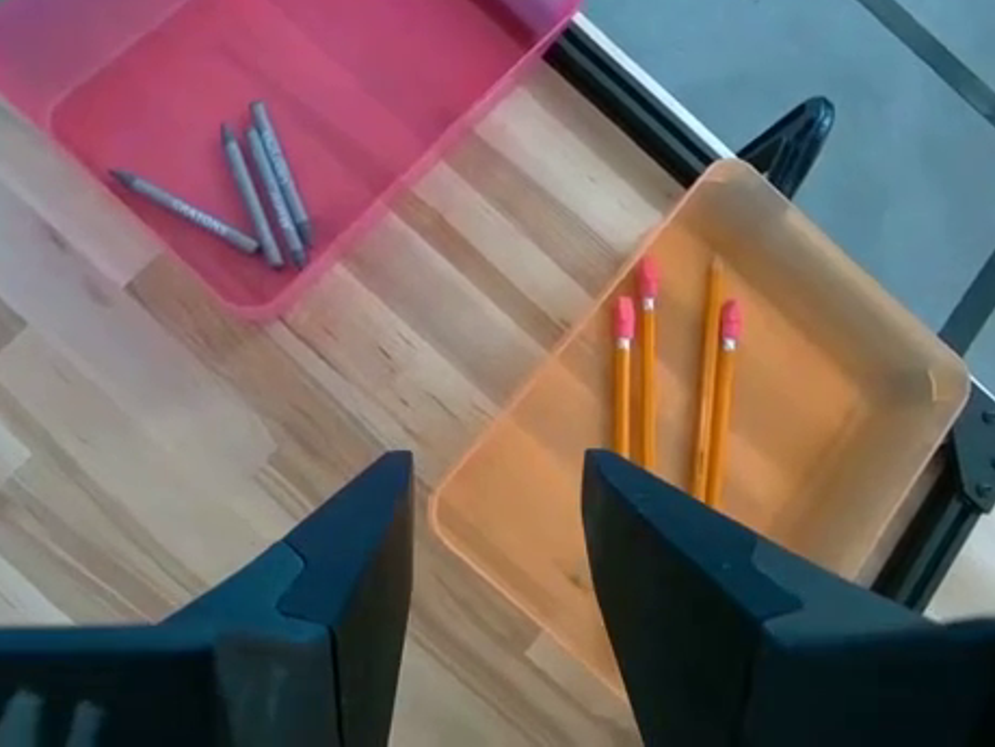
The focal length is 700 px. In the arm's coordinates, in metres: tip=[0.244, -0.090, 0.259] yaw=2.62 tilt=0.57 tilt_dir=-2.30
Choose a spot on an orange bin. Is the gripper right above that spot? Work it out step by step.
Orange bin: at (753, 421)
Spot straight below the gripper: (395, 492)
Error right in the picture: about 0.213 m
Error up in the picture: about 0.042 m
Picture right, in the arm's axes = (cos(yaw), sin(yaw)) = (cos(2.62), sin(2.62)) = (-0.867, 0.498)
Picture up, in the arm's axes = (-sin(yaw), cos(yaw)) = (-0.498, -0.867)
Move = error right * picture right + error up * picture up = 0.213 * (-0.867, 0.498) + 0.042 * (-0.498, -0.867) = (-0.206, 0.070) m
Goal = tip + move = (0.244, -0.090) + (-0.206, 0.070) = (0.038, -0.020) m
Length of the move = sqrt((-0.206)^2 + 0.070^2) = 0.218 m
Lined up (within 0.02 m)? 0.218 >= 0.02, so no
